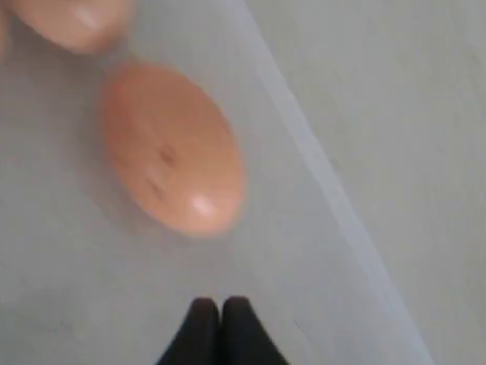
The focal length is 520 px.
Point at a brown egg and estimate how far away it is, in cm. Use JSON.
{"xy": [169, 138], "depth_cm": 16.0}
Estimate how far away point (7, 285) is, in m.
0.176
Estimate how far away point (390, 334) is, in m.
0.253
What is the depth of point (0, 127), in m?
0.180
